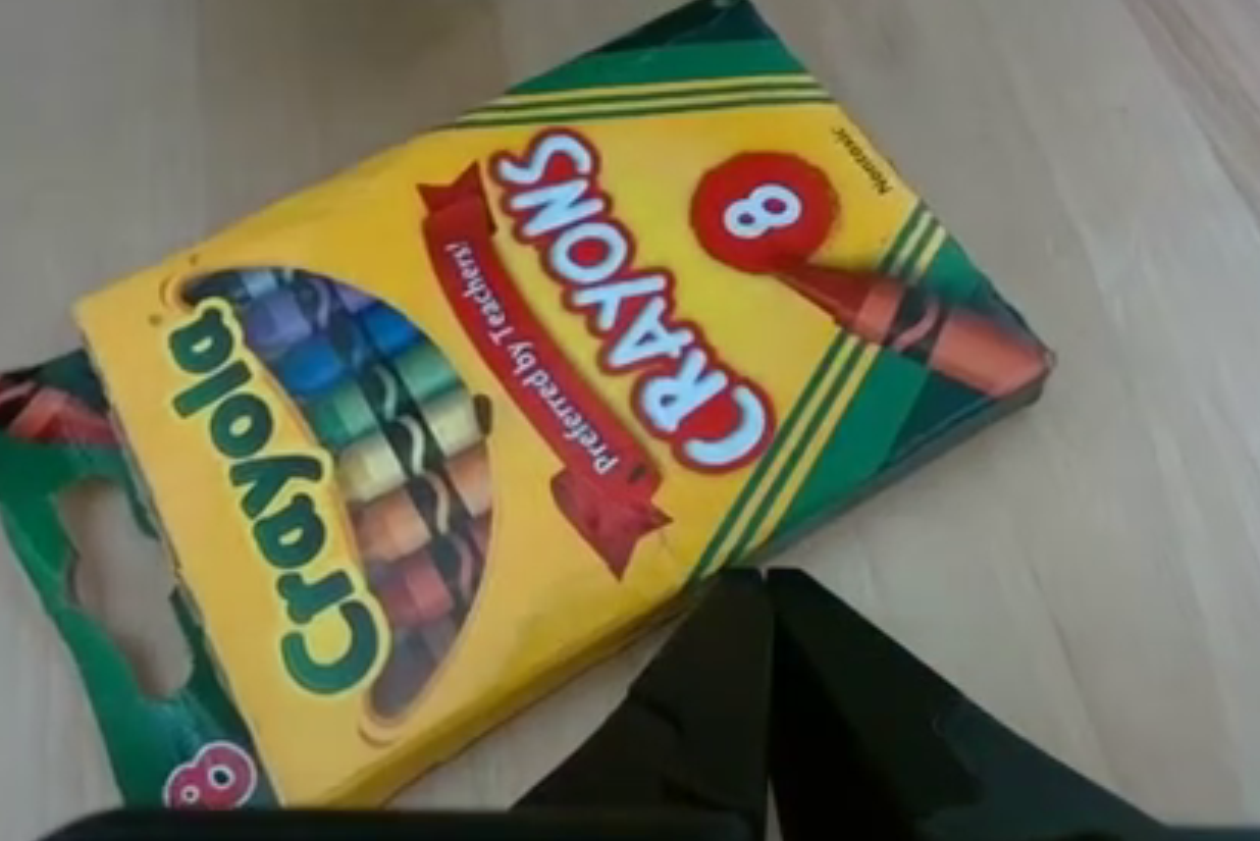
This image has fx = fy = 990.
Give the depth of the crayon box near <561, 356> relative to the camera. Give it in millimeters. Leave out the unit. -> 125
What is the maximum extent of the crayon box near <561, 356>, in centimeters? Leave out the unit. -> 12.3
